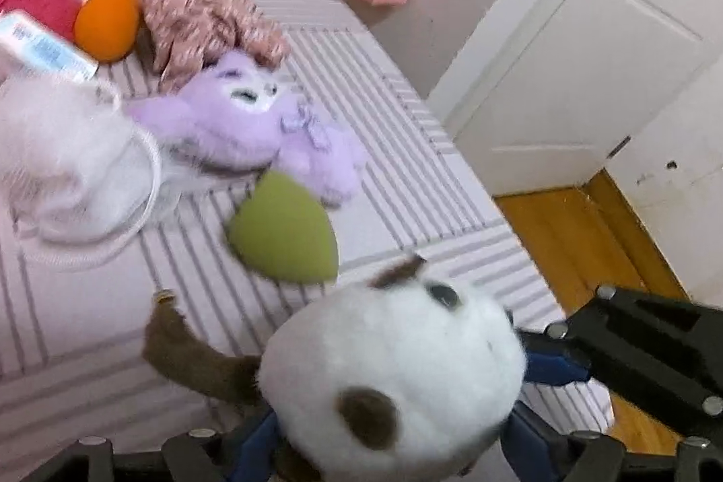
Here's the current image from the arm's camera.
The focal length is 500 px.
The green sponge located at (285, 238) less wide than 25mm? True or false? False.
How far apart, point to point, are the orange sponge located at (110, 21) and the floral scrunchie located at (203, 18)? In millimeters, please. 52mm.
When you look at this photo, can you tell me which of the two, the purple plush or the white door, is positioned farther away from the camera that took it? The white door.
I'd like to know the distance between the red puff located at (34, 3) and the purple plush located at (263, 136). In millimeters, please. 154mm.
